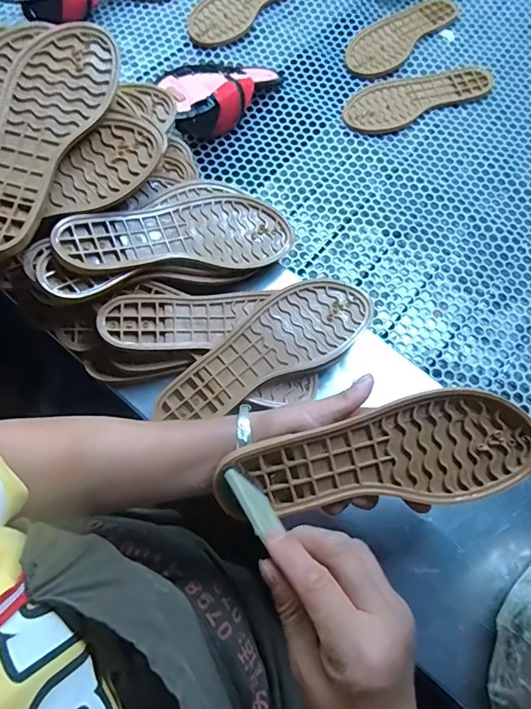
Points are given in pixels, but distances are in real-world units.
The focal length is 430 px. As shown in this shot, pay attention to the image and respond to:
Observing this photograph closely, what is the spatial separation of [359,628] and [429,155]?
609 mm

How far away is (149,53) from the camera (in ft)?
2.142

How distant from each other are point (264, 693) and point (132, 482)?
23.1 cm

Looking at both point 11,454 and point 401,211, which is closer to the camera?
point 11,454

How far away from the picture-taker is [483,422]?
333 millimetres

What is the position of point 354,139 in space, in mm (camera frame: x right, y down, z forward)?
(129, -309, 616)

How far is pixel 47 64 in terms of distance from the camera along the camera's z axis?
1.341ft

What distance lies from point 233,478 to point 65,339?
0.815 feet

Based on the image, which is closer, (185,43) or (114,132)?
(114,132)

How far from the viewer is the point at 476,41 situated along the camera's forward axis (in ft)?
2.298

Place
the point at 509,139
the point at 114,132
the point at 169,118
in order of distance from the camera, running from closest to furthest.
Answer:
the point at 114,132 → the point at 169,118 → the point at 509,139

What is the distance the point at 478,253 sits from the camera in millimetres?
560

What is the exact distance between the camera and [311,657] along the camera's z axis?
0.228 meters

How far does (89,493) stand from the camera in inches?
12.77

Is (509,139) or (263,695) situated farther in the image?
(509,139)

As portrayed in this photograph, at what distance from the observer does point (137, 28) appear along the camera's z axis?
66.6 centimetres

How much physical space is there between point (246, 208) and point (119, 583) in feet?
1.286

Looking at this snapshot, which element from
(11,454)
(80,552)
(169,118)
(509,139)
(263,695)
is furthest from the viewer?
(509,139)

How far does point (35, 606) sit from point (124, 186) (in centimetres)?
35.8

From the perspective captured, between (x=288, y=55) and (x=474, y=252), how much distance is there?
1.403 ft

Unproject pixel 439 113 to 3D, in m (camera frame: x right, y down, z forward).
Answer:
(0.259, -0.359, 0.637)

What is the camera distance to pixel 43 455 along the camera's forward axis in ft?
1.014

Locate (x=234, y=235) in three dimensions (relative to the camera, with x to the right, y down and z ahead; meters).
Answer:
(-0.035, -0.134, 0.481)
